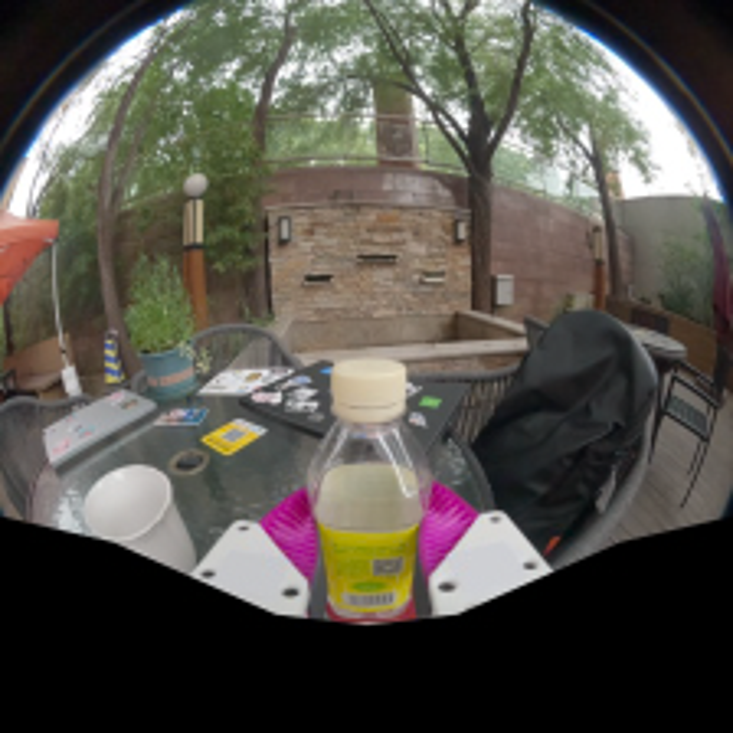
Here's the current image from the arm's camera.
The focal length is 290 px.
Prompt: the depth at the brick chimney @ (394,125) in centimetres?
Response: approx. 289 centimetres

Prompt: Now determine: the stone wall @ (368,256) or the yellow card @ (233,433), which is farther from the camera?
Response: the stone wall

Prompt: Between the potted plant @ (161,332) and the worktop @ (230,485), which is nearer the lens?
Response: the worktop

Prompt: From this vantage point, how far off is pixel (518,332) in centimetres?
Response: approx. 238 centimetres

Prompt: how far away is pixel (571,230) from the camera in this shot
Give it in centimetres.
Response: approx. 365 centimetres

